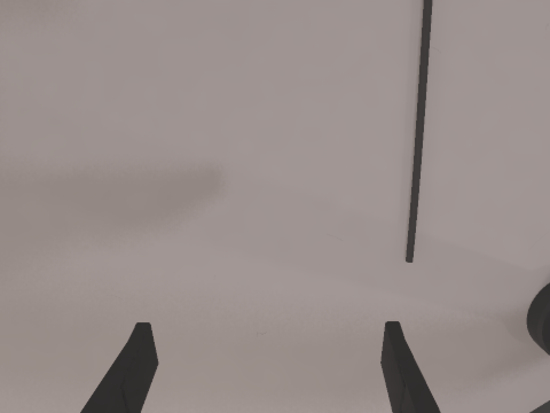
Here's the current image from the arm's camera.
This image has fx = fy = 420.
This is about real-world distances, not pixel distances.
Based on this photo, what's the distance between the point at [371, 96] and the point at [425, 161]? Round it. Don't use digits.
seven centimetres
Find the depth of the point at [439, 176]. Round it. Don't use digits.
thirty-six centimetres
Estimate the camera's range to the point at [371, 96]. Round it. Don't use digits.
thirty-four centimetres
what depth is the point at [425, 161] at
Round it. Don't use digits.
thirty-six centimetres
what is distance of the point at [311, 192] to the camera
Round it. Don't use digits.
thirty-seven centimetres
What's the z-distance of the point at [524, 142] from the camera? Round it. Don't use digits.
thirty-six centimetres
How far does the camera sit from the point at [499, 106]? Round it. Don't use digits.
thirty-five centimetres
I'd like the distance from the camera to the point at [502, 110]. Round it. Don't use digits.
thirty-five centimetres
